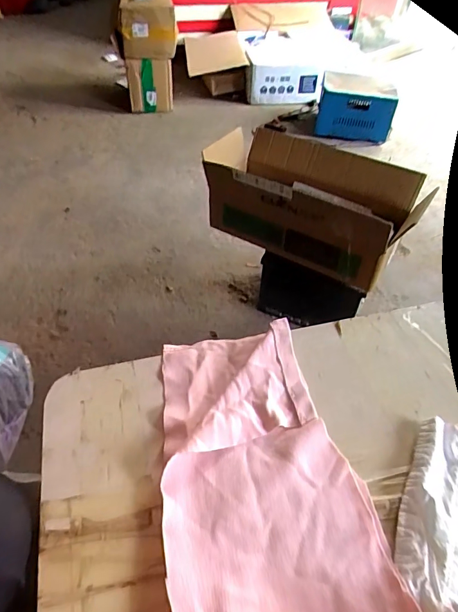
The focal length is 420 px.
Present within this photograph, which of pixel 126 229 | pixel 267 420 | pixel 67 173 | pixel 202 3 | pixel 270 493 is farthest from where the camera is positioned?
pixel 202 3

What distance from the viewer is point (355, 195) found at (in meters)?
0.857

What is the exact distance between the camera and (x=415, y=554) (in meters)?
0.277

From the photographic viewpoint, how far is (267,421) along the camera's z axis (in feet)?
1.130

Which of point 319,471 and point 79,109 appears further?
point 79,109

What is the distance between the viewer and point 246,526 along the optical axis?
292mm

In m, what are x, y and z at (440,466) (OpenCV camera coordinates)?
(0.159, 0.120, 0.315)

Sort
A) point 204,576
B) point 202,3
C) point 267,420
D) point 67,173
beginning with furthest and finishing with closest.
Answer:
point 202,3
point 67,173
point 267,420
point 204,576

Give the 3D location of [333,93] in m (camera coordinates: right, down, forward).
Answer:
(0.338, -0.685, 1.361)

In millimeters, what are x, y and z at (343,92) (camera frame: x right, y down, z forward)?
(365, -681, 1344)

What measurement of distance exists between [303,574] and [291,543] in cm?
1.9

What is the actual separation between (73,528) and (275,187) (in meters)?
0.620

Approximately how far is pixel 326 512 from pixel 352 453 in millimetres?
54

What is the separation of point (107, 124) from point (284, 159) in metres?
1.046

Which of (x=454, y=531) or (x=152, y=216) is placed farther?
(x=152, y=216)

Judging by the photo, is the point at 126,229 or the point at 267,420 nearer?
the point at 267,420

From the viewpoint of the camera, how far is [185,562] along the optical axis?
272 millimetres

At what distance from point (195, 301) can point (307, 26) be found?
1400mm

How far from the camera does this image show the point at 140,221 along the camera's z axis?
1.233 m

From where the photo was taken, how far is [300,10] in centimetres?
162.8

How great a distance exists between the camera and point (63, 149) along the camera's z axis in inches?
63.91

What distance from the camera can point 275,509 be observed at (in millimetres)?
301

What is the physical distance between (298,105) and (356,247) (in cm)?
112.8
